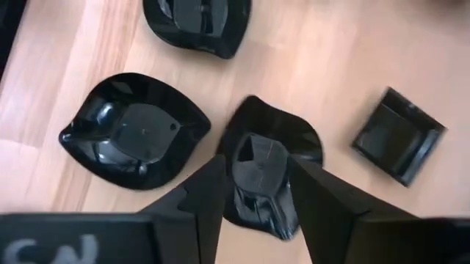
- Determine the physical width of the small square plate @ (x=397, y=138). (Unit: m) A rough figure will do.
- 0.06m
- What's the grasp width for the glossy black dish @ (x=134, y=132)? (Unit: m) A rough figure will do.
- 0.09m
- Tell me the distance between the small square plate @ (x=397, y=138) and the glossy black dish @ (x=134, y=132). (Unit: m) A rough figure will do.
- 0.23m
